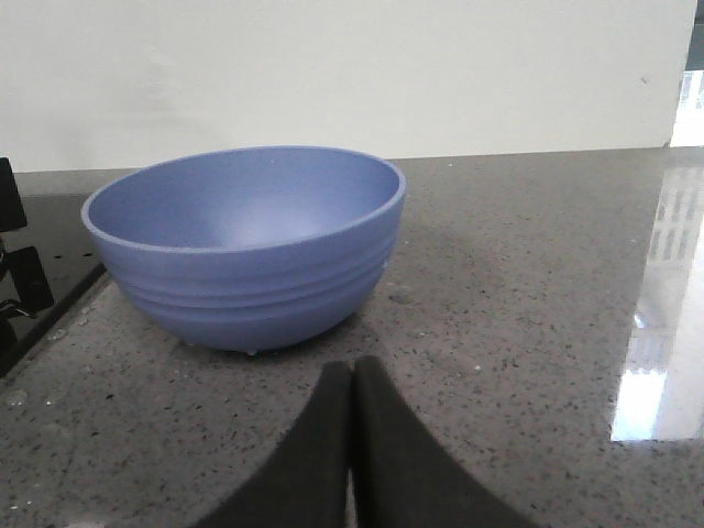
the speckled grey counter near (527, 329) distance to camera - 26.8 cm
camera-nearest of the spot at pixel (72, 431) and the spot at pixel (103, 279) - the spot at pixel (72, 431)
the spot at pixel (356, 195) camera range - 29.9 cm
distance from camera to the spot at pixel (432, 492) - 6.8 cm
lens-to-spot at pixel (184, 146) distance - 57.2 cm
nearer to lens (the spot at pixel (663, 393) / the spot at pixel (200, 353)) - the spot at pixel (663, 393)
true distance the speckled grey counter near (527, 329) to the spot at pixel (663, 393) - 6.4 cm
